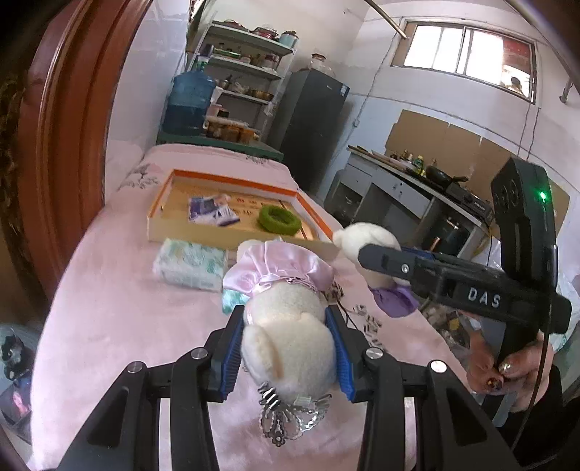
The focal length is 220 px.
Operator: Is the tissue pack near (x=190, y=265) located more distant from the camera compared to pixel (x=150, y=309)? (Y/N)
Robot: Y.
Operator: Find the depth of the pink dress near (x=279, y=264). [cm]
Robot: That's 11.5 cm.
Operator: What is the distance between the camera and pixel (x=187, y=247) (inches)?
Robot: Depth: 9.2 in.
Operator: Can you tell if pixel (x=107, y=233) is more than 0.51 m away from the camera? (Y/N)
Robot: N.
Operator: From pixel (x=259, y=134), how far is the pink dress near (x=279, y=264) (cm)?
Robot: Straight line: 253.6 cm.
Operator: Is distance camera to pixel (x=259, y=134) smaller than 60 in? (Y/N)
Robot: N.
